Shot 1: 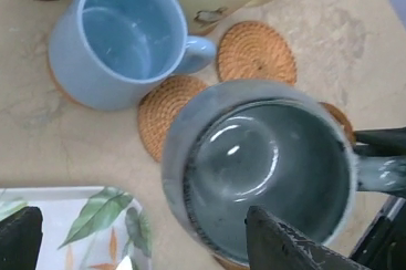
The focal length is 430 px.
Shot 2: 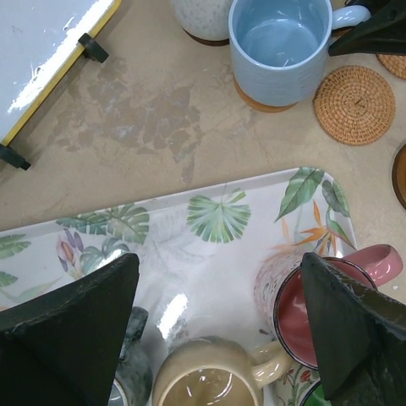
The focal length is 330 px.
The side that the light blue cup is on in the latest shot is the right.
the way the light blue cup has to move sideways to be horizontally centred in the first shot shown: right.
